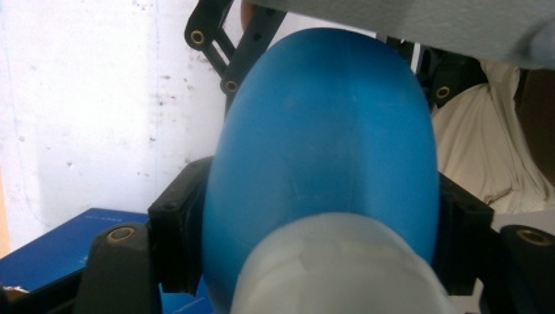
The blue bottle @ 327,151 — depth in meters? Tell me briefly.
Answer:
Depth: 0.066m.
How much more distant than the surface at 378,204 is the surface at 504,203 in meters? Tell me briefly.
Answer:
Around 0.302m deeper.
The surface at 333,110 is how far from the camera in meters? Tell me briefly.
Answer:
Roughly 0.068m from the viewpoint.
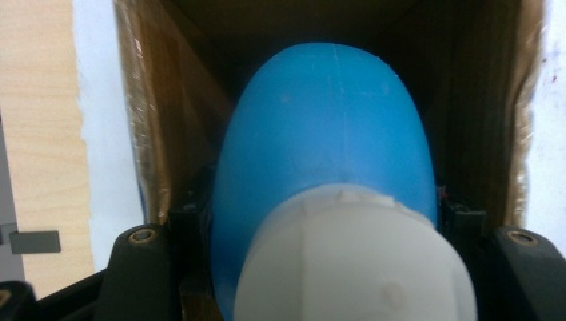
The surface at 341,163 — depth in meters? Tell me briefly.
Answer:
Depth: 0.067m.
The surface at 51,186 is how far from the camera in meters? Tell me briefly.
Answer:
Roughly 0.252m from the viewpoint.
